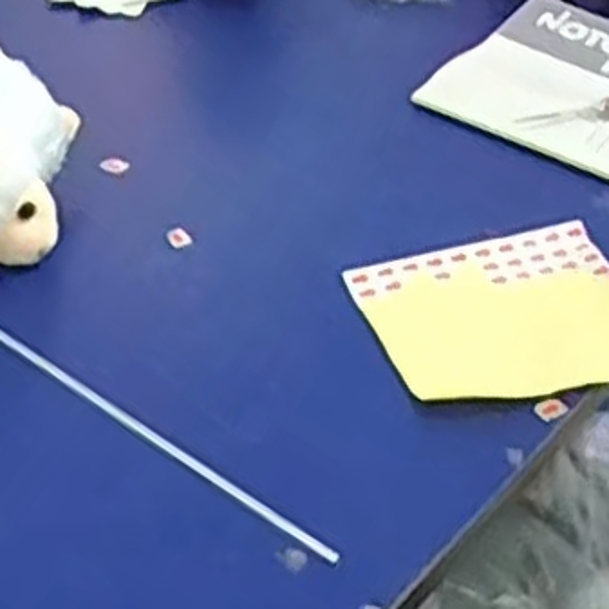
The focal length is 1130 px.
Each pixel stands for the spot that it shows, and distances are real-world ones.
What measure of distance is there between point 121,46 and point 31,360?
0.935 feet

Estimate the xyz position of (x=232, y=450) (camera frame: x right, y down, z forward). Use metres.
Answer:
(-0.025, 0.053, 0.424)

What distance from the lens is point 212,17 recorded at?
0.704 meters

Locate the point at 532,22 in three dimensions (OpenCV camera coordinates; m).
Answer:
(0.137, -0.171, 0.664)

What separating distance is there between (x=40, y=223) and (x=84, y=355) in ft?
0.215

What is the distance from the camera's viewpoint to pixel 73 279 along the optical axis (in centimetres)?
50.1

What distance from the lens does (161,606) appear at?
0.379 m

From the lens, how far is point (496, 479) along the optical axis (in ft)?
1.369

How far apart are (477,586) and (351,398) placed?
0.316 meters

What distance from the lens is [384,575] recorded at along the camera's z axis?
1.251 feet

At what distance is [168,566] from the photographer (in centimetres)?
39.1

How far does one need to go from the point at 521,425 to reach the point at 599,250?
123 mm

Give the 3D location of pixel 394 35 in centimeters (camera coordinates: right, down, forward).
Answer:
(5.6, -16.8, 69.7)

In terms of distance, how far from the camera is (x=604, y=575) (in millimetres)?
712

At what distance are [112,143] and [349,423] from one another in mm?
229

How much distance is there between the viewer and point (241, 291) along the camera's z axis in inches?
19.28

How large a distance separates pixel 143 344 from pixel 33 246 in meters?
0.068

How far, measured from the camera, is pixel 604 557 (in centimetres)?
71.5
